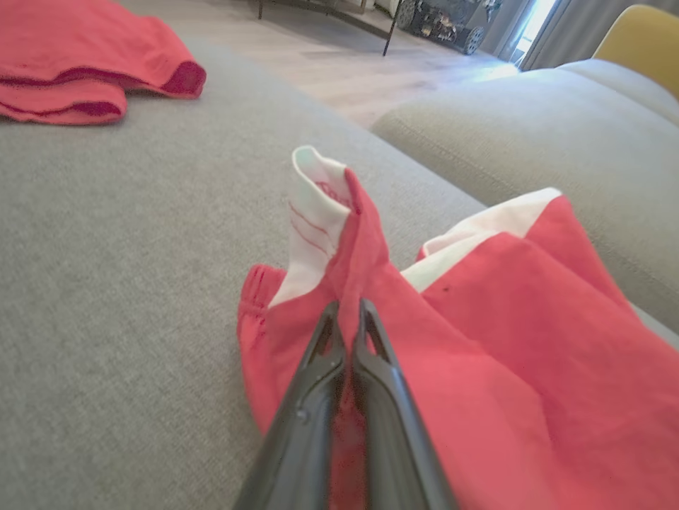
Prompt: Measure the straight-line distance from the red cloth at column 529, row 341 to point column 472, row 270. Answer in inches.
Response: 1.2

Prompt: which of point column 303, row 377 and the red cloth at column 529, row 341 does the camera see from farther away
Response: red cloth at column 529, row 341

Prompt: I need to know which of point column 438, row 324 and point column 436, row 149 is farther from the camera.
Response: point column 436, row 149

